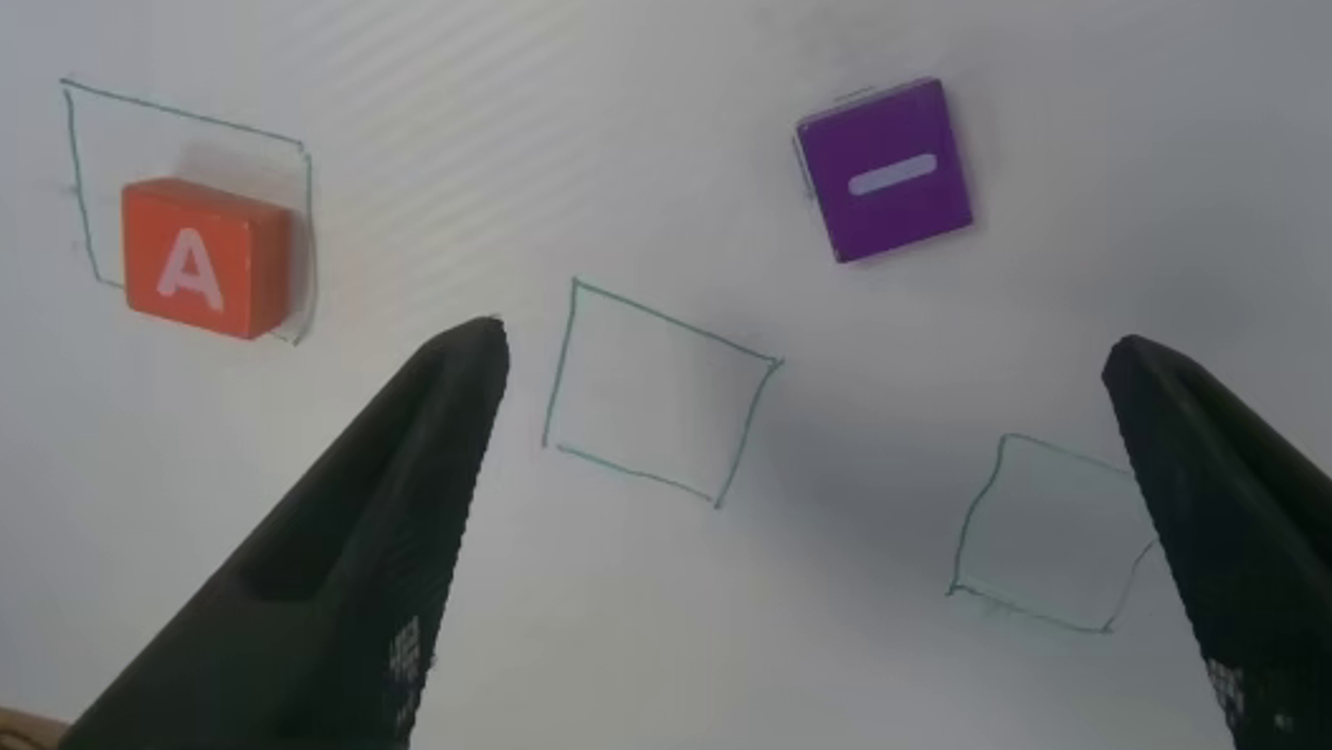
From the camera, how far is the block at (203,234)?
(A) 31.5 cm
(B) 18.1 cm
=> (B) 18.1 cm
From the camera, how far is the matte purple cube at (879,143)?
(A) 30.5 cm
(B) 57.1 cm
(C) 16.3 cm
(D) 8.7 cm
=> (C) 16.3 cm
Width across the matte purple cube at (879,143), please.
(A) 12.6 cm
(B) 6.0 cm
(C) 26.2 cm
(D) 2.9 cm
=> (D) 2.9 cm
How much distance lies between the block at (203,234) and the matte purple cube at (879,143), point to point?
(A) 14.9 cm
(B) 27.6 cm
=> (A) 14.9 cm
